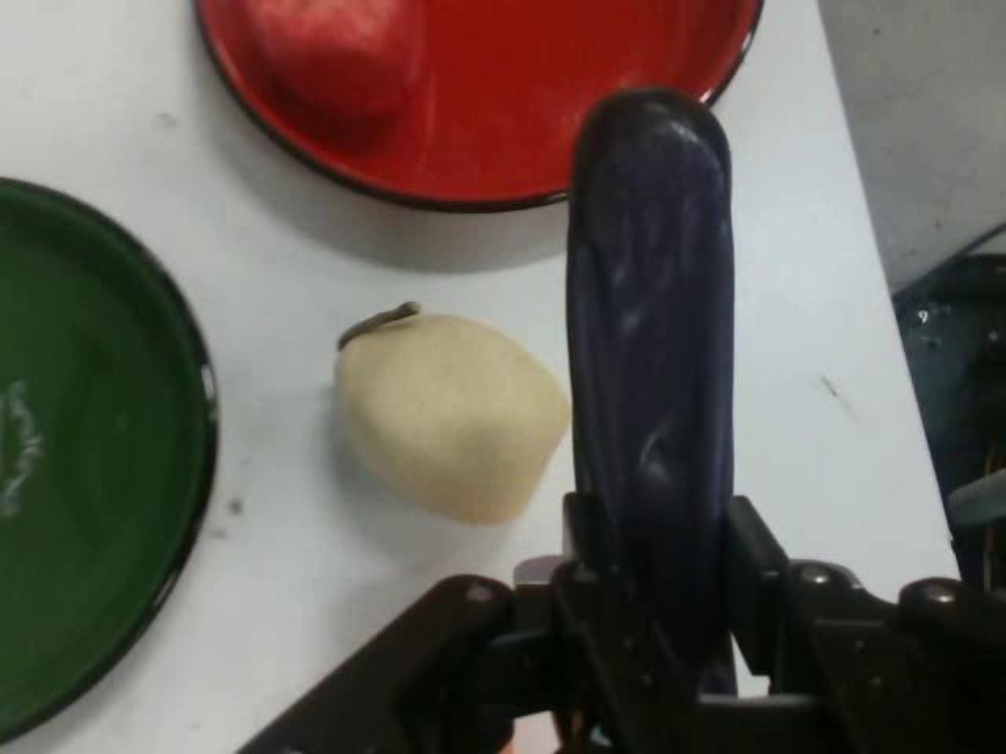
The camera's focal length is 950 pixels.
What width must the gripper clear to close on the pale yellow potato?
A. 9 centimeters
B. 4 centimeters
A. 9 centimeters
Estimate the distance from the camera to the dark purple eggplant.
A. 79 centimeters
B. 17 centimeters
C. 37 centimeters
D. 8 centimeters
B. 17 centimeters
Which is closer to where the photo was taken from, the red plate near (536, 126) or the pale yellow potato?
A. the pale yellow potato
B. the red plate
A. the pale yellow potato
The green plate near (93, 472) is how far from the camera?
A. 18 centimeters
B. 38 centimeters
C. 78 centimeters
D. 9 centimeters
B. 38 centimeters
